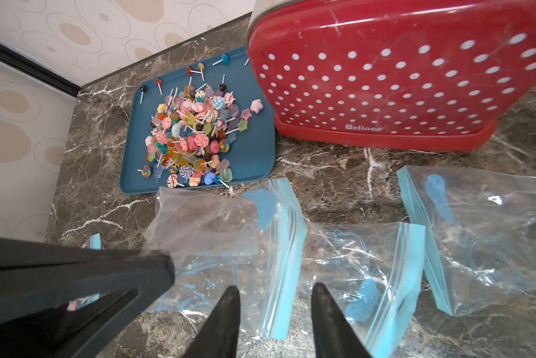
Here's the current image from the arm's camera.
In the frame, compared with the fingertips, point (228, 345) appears lower.
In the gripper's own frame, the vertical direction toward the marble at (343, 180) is down.
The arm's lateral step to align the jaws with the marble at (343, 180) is 0.10 m to the right.
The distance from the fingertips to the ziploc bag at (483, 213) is 0.29 m.
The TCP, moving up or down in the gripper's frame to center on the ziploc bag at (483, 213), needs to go 0.05 m down.
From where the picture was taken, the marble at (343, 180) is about 0.30 m away.
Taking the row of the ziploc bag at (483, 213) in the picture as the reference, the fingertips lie below it.
